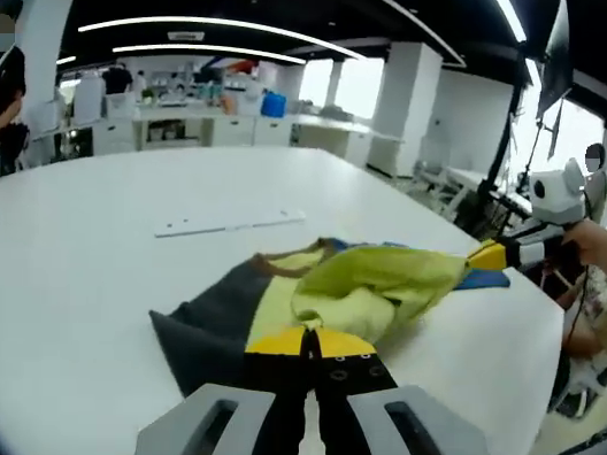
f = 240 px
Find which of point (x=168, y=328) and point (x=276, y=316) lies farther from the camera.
point (x=276, y=316)
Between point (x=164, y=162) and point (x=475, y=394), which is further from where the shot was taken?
point (x=164, y=162)
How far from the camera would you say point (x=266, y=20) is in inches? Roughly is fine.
145 inches
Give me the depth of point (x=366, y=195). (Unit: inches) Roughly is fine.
27 inches
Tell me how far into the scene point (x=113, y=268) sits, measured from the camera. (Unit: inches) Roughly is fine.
11 inches
